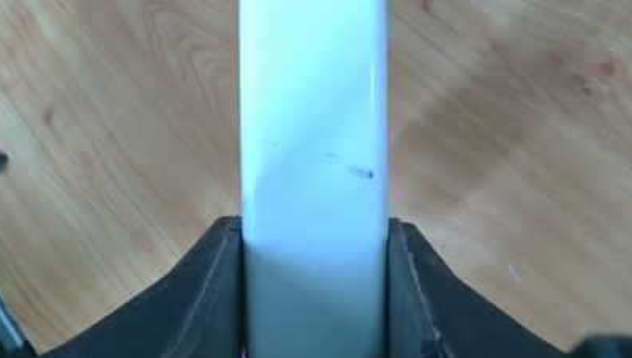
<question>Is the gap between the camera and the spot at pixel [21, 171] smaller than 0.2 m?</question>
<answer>No</answer>
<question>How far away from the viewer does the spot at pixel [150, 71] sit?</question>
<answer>Estimated at 0.338 m.</answer>
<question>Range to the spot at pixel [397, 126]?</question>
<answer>The depth is 0.286 m.</answer>
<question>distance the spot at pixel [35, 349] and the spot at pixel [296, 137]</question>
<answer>That's roughly 0.281 m.</answer>
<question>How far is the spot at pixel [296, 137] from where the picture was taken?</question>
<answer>0.126 m, roughly.</answer>
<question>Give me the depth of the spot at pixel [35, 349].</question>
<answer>The camera is 0.350 m from the spot at pixel [35, 349].</answer>
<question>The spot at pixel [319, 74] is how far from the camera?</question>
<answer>Roughly 0.125 m from the viewpoint.</answer>
